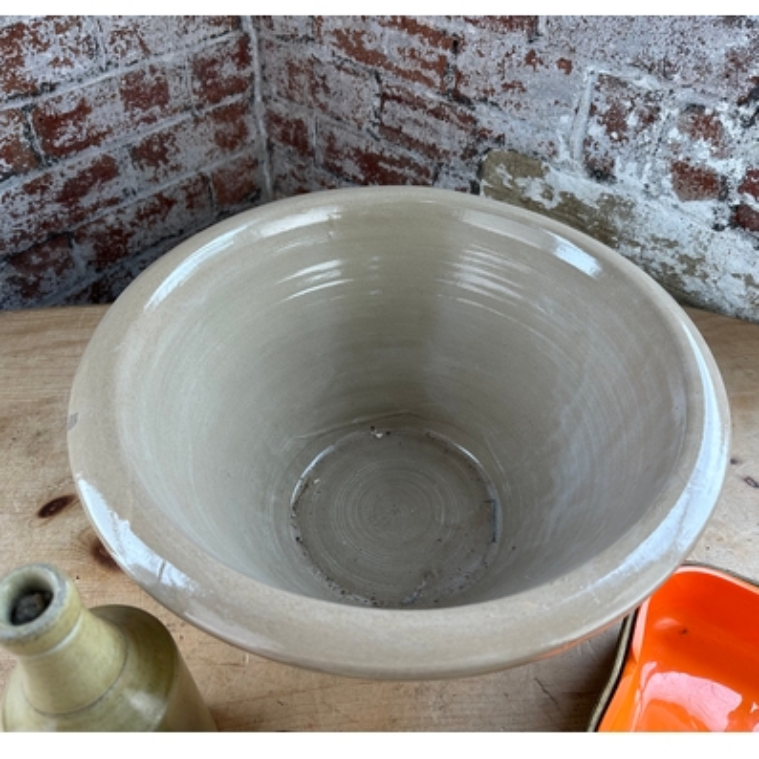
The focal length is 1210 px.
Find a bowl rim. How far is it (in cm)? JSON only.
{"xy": [389, 628], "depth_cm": 61.6}
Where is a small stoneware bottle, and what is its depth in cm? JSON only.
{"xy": [86, 660], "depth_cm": 62.0}
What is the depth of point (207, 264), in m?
0.815
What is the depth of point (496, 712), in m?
0.802
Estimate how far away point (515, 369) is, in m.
0.898
